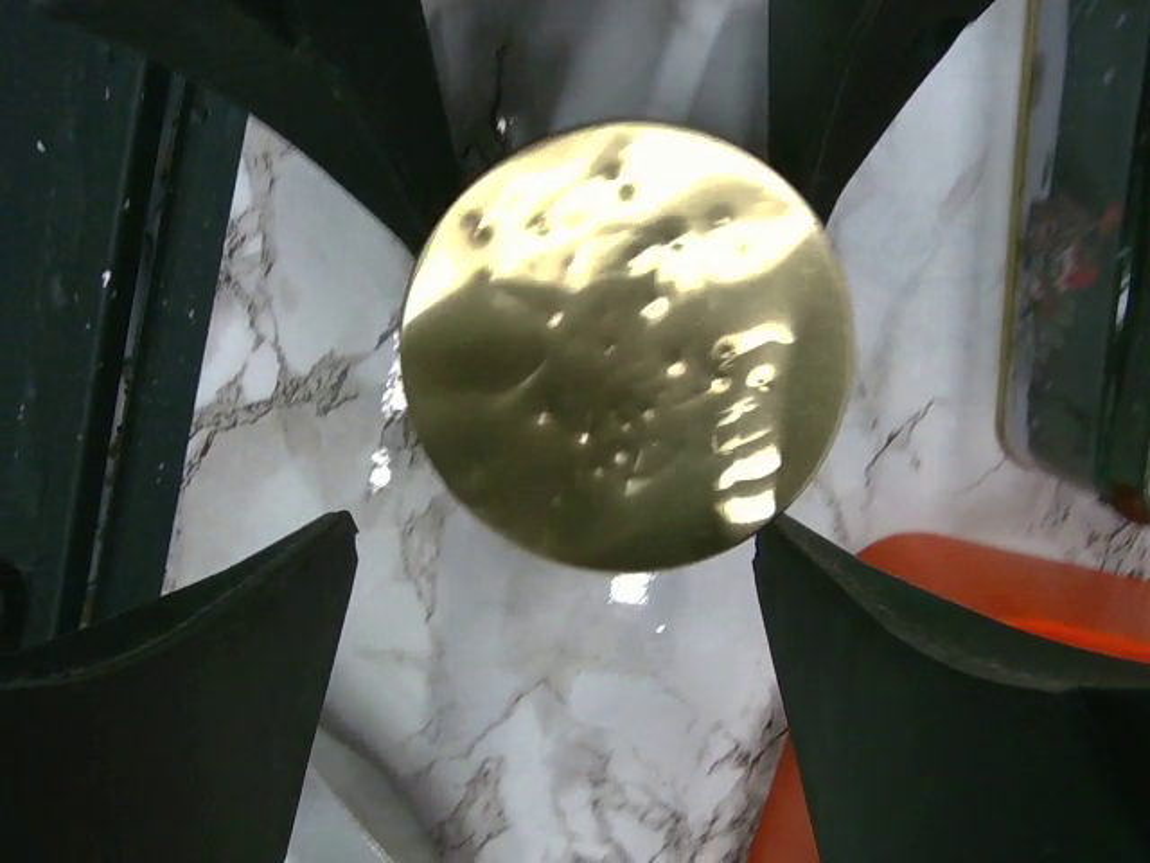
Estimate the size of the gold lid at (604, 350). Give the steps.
Real size ≈ 7.9 cm
Opposite edges: (407, 384), (848, 310)
Size in pixels = sqrt((848 - 407)^2 + (384 - 310)^2) = 447 px
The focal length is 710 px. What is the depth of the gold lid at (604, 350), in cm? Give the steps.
Depth = focal length * real size / size in pixels = 710 * 7.9 / 447 = 12.5 cm
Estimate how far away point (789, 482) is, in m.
0.13
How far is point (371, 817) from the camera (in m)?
0.20
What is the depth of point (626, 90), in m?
0.18
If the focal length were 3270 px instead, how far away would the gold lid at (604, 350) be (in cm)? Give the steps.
Depth = focal length * real size / size in pixels = 3270 * 7.9 / 447 = 57.8 cm
